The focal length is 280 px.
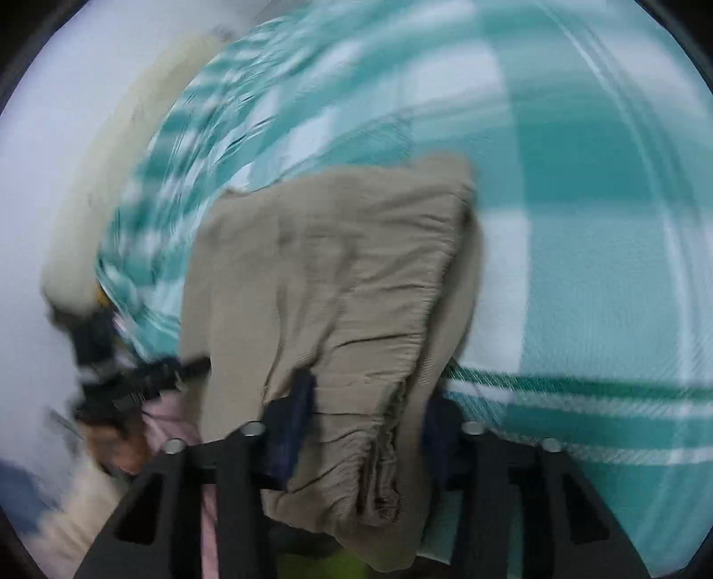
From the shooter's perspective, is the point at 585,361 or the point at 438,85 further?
the point at 438,85

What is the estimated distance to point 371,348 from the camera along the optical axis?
11.3 centimetres

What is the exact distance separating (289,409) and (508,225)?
0.12 metres

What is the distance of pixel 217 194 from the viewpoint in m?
0.42

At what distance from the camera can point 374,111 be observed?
0.595 ft

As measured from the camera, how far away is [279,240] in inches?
6.16

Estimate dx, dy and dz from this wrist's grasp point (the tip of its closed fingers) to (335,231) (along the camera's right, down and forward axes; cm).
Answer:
(-1.4, -7.4, 0.6)

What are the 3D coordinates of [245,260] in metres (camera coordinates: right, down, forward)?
(-0.078, -0.031, 0.175)

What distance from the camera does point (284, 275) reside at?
5.91 inches

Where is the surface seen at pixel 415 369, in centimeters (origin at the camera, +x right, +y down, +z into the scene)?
(2.2, 2.5, 10.5)

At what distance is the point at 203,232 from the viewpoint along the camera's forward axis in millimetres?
222

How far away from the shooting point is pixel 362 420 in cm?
10.1

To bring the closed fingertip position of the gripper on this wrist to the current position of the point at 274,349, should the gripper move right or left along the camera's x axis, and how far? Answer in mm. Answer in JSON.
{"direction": "left", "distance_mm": 47}

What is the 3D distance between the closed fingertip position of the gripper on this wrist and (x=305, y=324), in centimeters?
3.9

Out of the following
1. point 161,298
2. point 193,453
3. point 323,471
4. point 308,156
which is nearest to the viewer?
point 193,453

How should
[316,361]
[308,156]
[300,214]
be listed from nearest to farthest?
[316,361]
[300,214]
[308,156]

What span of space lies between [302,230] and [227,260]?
0.08 meters

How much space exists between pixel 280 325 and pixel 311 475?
7.9cm

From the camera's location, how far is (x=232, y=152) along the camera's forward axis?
16.38 inches

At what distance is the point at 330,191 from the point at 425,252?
2.66 inches

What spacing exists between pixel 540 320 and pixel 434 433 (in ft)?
0.19

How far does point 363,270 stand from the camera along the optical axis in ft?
0.41

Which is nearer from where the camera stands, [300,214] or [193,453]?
[193,453]

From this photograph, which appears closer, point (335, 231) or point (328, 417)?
point (328, 417)

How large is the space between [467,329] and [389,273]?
0.134ft

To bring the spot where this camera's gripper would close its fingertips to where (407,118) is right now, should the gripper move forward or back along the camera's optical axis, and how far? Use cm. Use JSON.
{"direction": "forward", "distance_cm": 2.7}

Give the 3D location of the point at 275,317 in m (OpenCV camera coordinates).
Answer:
(-0.047, 0.006, 0.147)
